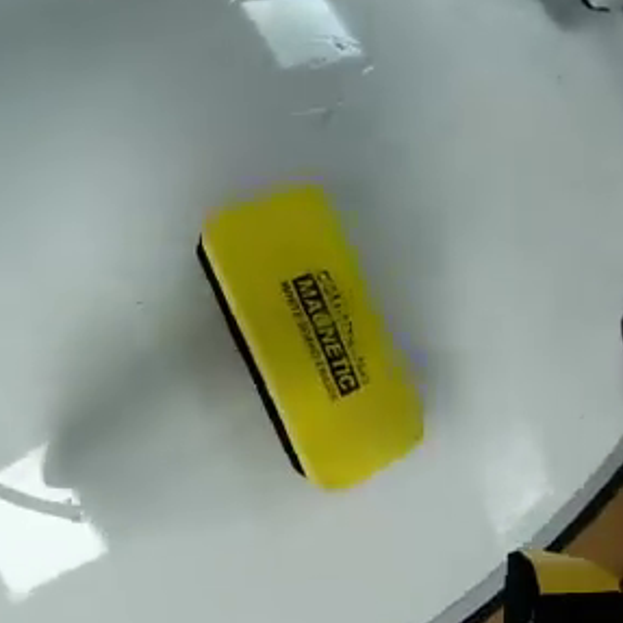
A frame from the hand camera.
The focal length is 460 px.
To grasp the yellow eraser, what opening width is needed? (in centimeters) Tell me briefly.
Around 5.0 cm, I'd say.
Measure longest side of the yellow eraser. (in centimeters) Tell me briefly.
Roughly 10.9 cm at its longest.
